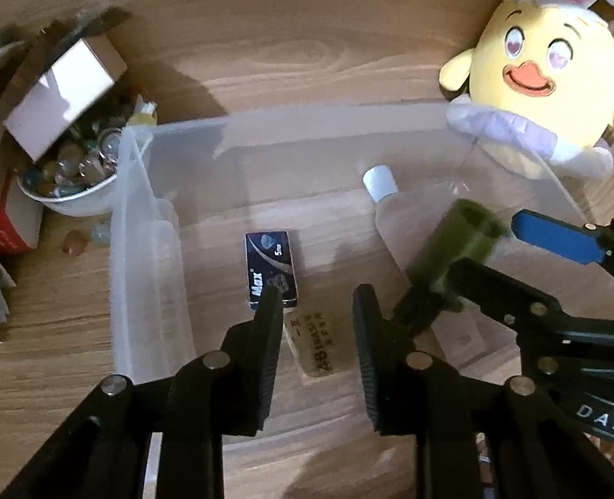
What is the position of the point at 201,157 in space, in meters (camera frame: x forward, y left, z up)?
(0.185, 0.061, 0.052)

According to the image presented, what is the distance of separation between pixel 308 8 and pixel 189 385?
262mm

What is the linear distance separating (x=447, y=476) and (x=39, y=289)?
24.5cm

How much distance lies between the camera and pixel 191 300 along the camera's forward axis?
0.194 meters

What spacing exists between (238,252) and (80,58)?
0.500 ft

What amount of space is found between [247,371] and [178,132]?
135mm

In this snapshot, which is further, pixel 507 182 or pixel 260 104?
pixel 260 104

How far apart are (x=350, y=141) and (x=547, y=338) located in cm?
16.2

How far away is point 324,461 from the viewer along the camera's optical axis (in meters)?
0.155

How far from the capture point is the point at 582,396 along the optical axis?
76 millimetres

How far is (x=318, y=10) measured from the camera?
22.1 centimetres

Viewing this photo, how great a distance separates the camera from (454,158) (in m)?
0.259

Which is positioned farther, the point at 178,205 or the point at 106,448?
the point at 178,205

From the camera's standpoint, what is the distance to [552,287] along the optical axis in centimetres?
22.3

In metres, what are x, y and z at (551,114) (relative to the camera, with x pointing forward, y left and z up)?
(0.205, -0.195, 0.102)

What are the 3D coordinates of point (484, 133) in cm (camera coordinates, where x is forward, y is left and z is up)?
(23.7, -14.3, 9.0)

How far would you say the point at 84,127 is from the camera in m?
0.172

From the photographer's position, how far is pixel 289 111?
7.05 inches

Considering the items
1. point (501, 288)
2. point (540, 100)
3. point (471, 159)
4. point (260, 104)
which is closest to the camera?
point (501, 288)

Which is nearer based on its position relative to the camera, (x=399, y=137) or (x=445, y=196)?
(x=399, y=137)

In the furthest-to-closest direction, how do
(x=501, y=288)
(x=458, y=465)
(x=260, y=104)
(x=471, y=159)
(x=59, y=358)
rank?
(x=260, y=104) > (x=471, y=159) > (x=59, y=358) > (x=501, y=288) > (x=458, y=465)

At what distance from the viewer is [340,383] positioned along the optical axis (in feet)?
0.587

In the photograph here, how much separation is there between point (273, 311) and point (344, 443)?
10.5 centimetres
